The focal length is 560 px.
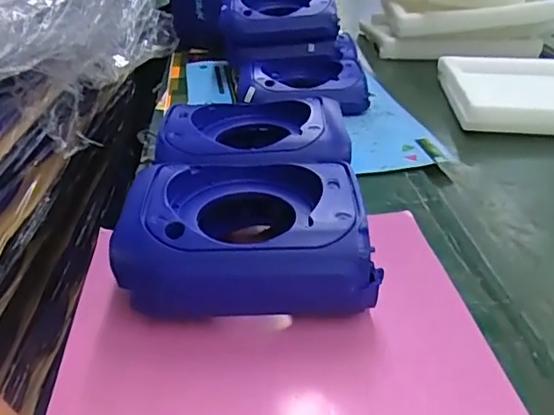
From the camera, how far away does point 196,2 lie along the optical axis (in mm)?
1344

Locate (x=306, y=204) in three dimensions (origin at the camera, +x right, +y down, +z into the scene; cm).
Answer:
(2.9, -0.3, 55.4)

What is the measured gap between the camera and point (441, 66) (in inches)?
47.86

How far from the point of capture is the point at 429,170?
0.800 metres

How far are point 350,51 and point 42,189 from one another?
66.0 cm

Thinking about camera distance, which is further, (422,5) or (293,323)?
(422,5)

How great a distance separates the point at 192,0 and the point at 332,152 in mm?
874

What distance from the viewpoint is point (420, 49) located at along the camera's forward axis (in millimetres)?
1336

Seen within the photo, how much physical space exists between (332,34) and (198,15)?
1.324 ft

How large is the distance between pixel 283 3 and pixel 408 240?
2.549ft

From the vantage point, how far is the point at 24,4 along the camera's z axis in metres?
0.616

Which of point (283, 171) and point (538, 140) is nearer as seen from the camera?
point (283, 171)

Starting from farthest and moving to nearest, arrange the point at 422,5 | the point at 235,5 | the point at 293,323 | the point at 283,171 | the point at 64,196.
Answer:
the point at 422,5, the point at 235,5, the point at 64,196, the point at 283,171, the point at 293,323

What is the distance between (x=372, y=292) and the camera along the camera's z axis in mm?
498

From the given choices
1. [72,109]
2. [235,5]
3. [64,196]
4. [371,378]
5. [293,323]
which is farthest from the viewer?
[235,5]

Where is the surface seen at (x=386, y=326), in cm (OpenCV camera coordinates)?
(10.0, 10.9, 50.8)

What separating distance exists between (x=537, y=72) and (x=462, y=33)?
21.1cm

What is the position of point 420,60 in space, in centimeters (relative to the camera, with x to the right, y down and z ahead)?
(34.6, -35.2, 133.3)

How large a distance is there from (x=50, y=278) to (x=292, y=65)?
611 mm

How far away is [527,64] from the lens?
1.186 meters

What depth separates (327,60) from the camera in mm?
1121

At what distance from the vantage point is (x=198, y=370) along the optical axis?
472 millimetres

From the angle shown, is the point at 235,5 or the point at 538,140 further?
the point at 235,5
